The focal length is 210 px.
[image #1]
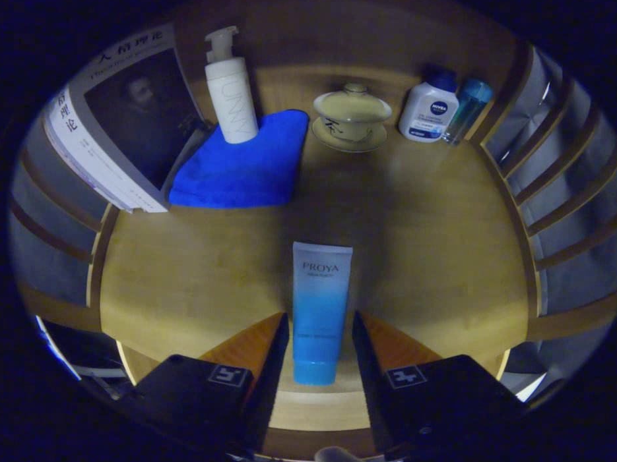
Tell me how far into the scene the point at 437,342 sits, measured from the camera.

Approx. 134mm.

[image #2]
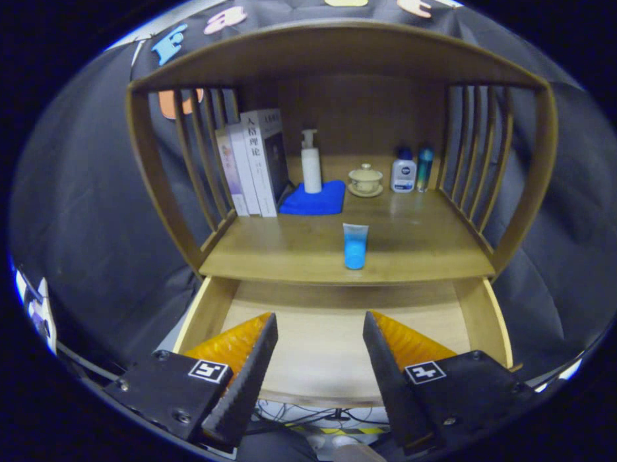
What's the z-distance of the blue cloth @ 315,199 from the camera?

Approx. 509mm.

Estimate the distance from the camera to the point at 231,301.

Approx. 422mm.

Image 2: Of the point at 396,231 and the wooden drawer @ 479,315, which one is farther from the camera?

The point at 396,231.

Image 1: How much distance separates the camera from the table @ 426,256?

Approx. 170mm.

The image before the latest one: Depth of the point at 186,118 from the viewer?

Approx. 219mm.

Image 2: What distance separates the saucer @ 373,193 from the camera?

Approx. 503mm.

